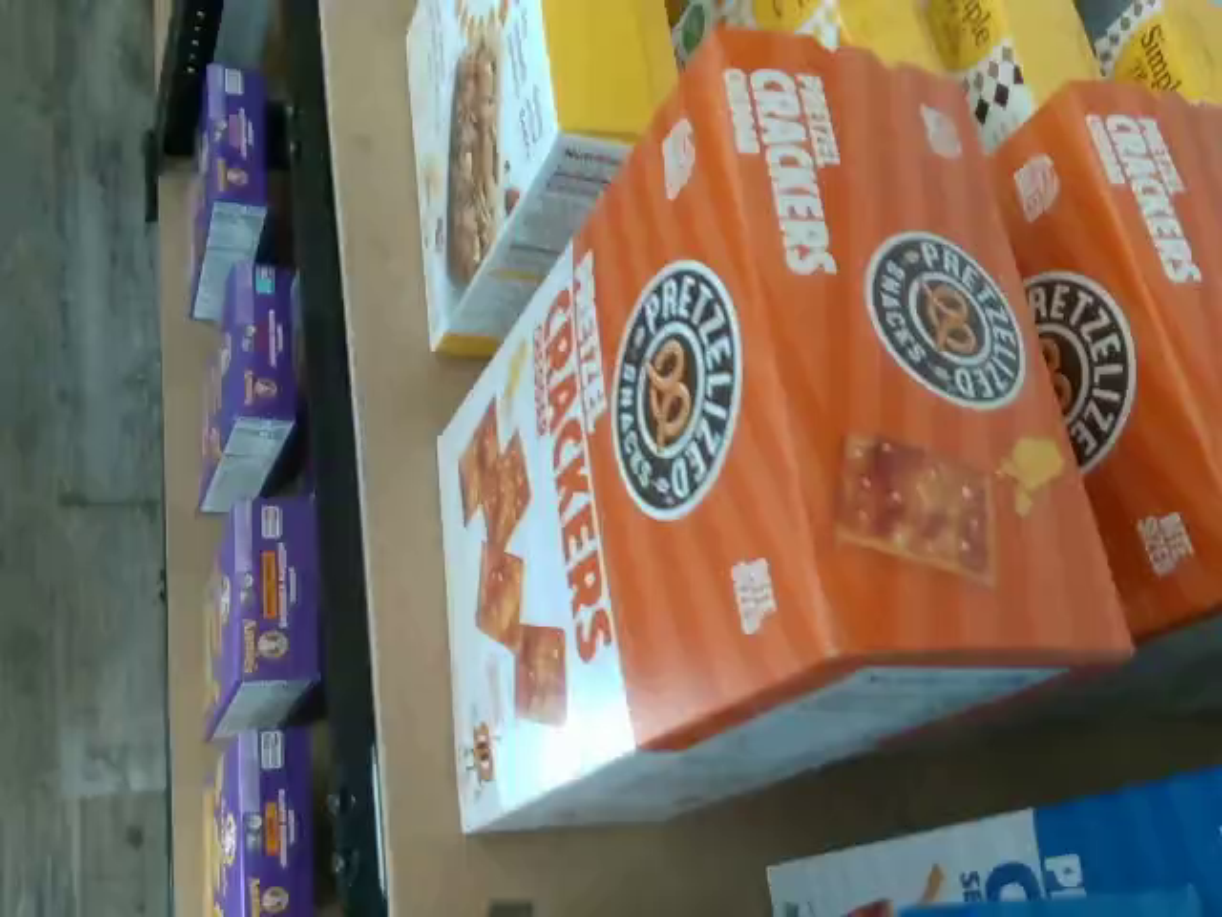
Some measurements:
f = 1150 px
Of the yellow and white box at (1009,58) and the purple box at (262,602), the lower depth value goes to the yellow and white box.
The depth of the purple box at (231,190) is 943 millimetres.
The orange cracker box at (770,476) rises 213 millimetres from the shelf.
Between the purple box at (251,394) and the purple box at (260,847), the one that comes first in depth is the purple box at (260,847).
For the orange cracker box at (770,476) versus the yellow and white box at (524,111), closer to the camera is the orange cracker box.
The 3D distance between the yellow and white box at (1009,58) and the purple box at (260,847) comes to 662 millimetres.
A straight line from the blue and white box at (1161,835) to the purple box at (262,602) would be 682 millimetres long.
